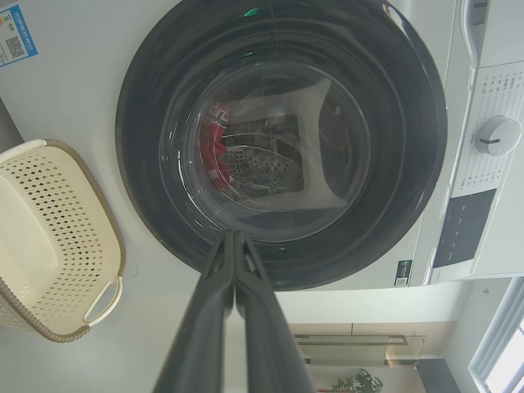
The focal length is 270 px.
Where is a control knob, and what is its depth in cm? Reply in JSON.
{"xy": [497, 136], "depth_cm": 33.9}
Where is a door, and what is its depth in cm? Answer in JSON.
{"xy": [141, 164], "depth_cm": 39.9}
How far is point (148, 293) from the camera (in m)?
0.559
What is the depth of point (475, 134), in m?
0.351
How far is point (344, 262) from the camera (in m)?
0.425
